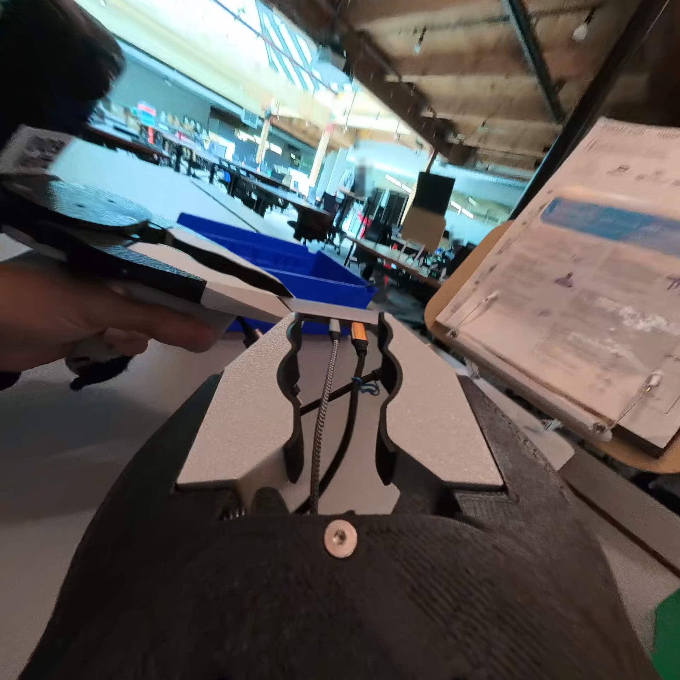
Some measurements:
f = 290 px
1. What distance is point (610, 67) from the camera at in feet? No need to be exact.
2 feet
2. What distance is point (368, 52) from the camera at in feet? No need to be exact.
16 feet
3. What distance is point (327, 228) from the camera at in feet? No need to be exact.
13 feet
